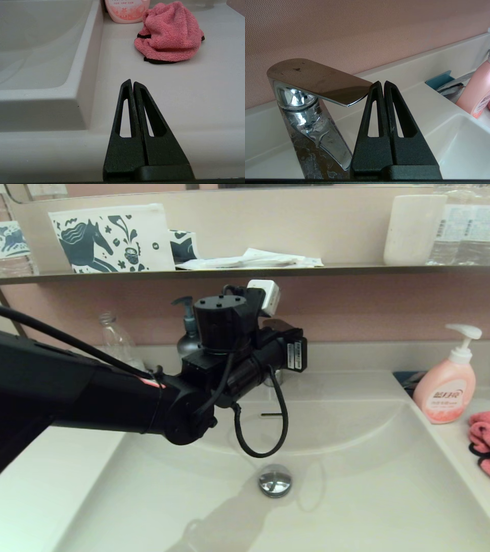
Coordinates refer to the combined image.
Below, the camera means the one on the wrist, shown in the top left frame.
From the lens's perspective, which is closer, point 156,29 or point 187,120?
point 187,120

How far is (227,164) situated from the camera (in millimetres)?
194

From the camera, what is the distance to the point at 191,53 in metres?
0.29

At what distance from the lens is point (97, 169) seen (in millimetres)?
186

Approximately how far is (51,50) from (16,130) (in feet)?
0.81

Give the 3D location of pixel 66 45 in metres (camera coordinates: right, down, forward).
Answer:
(-0.129, -0.107, 0.379)

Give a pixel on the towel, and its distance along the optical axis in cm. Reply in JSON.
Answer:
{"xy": [170, 33], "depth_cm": 28.0}

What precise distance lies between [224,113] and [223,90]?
0.149 ft

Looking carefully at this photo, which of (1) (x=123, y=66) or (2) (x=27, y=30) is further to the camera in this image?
(2) (x=27, y=30)

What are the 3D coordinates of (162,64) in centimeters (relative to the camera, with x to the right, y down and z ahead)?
(7.1, -5.0, 29.8)

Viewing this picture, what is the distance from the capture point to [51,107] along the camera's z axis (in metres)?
0.18

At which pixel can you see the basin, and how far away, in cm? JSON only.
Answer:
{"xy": [34, 51], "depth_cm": 42.1}

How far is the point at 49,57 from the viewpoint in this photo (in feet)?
1.25

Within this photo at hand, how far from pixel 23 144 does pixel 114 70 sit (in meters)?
0.17

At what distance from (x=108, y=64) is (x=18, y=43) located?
0.907ft

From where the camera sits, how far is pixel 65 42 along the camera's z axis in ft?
1.26

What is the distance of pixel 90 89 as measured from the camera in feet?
0.78

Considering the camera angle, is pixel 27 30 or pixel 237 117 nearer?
pixel 237 117

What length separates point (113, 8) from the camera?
0.39m
